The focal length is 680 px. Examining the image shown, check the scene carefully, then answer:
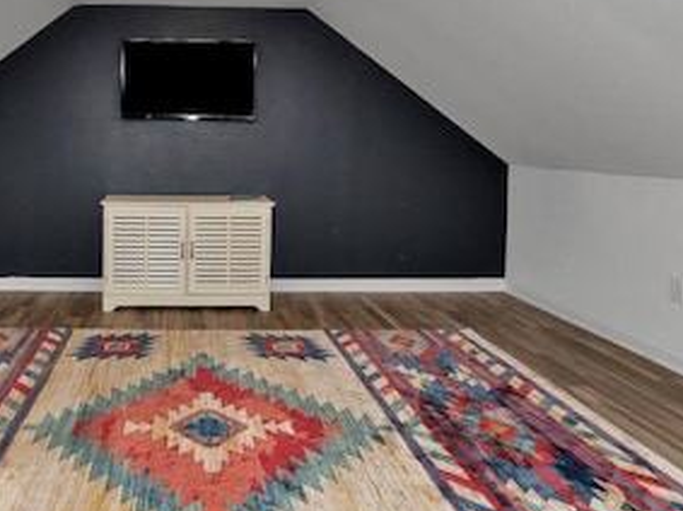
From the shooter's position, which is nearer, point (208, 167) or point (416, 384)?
point (416, 384)

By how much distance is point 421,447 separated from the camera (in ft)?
8.56

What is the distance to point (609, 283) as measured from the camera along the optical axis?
4.26 metres

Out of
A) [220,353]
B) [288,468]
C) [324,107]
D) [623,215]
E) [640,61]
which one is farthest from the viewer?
[324,107]

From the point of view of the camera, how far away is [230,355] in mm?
3468

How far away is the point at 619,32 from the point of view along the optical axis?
282 centimetres

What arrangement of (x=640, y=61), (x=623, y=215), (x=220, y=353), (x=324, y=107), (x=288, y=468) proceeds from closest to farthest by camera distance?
(x=288, y=468)
(x=640, y=61)
(x=220, y=353)
(x=623, y=215)
(x=324, y=107)

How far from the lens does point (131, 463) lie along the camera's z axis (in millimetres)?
2252

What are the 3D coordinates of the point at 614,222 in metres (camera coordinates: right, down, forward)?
(1.46, -0.21, 4.23)

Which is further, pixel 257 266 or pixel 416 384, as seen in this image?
pixel 257 266

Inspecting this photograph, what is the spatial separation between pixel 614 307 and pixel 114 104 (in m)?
3.31

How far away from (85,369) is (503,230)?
132 inches

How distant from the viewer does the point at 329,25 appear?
4770 millimetres

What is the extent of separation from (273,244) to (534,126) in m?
1.86

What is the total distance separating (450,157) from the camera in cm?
519

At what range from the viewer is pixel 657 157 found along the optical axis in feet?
11.9

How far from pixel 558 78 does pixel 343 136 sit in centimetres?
178

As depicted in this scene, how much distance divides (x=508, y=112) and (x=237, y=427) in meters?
2.65

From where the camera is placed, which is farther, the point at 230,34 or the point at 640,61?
the point at 230,34

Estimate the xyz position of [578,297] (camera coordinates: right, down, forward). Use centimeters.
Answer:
(136, 22, 457)

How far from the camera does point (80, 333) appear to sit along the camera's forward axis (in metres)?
3.62

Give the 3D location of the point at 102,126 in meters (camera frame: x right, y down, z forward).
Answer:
(-1.69, -0.91, 4.49)

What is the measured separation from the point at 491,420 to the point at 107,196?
2897 mm
